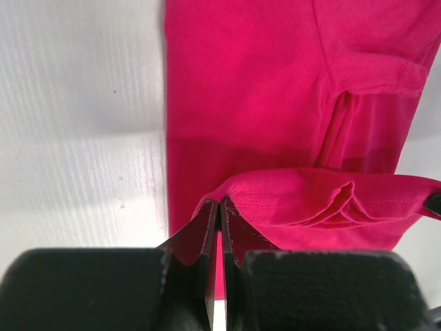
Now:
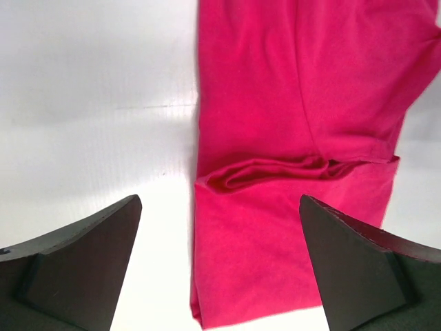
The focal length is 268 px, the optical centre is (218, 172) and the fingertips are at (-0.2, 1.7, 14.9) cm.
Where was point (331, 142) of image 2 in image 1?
[348, 63]
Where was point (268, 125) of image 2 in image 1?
[264, 36]
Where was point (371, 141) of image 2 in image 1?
[399, 63]
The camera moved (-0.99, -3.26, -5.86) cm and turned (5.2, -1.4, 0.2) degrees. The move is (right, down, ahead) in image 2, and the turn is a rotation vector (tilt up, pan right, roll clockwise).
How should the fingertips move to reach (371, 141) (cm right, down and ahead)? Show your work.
Same point in image 1: (399, 63)
Lens distortion: small
Without the rotation = (399, 63) rotated by (-5.2, 1.4, -0.2) degrees = (402, 88)
Disparity in y = 88 - 141 = -53 px
Pixels from centre = 88 - 172 = -84 px
Depth = (focal length * move down - pixels from centre * move ahead) / disparity = (268 * (-3.26) - (-84) * (-5.86)) / (-53) = (-873.68 - 492.24) / (-53) = -1365.92 / (-53) = 25.8 cm
Right of the camera: about 15.0 cm
Down from the camera: about -3.1 cm
From the fingertips = (right, down, depth) - fingertips = (15.0, -3.1, 25.8) - (-0.2, 1.7, 14.9) = (15.2, -4.8, 10.9) cm
Between the fingers? no
